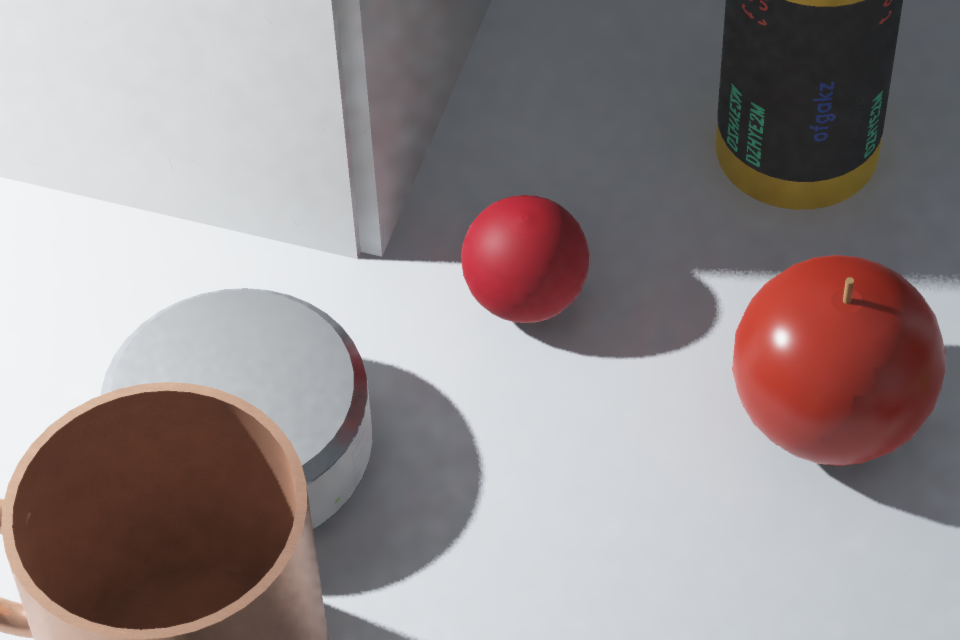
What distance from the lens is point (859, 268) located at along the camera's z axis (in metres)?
0.794

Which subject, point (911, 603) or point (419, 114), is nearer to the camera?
point (911, 603)

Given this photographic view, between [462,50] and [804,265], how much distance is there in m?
0.184

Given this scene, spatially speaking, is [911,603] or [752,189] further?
[752,189]

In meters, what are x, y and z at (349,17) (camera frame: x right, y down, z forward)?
(-0.040, -0.094, 0.785)

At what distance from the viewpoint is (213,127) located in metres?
0.844

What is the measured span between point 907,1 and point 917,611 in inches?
10.36

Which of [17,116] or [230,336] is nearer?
[230,336]

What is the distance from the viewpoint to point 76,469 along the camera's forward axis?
2.404 feet

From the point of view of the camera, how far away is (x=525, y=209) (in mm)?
833

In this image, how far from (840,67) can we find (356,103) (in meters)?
0.158

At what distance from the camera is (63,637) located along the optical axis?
27.00 inches

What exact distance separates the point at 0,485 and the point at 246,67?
15.7 centimetres

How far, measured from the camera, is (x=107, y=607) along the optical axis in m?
0.790

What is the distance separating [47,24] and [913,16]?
0.322 metres

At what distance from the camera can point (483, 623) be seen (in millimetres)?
788

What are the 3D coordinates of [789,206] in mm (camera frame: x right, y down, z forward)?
(108, -40, 885)

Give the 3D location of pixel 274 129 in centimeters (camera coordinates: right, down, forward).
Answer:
(-6.8, -6.3, 83.4)

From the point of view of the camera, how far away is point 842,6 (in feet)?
2.643

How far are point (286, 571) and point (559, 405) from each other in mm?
174

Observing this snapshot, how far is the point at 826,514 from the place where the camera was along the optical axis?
80.9 centimetres
